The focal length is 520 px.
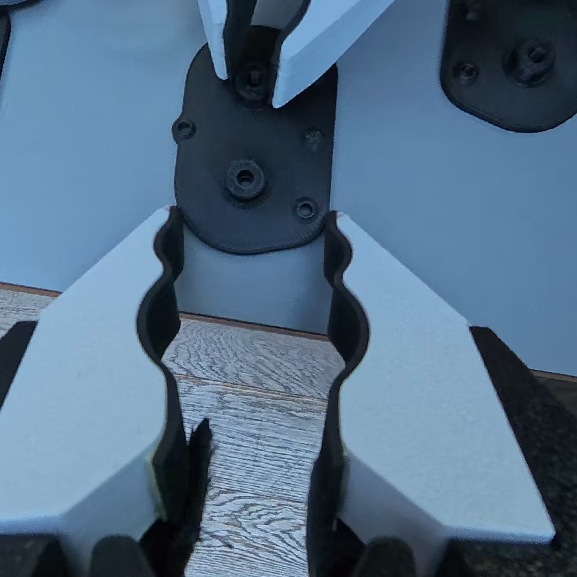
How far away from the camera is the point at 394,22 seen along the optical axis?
16.5 centimetres

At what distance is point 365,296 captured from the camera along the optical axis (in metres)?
0.102

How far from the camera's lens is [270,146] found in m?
0.153

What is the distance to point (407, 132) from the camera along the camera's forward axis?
6.37 inches

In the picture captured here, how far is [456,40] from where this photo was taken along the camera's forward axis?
16.3 centimetres

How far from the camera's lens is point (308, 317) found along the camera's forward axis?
5.98 inches

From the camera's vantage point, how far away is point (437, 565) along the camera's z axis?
0.068 m
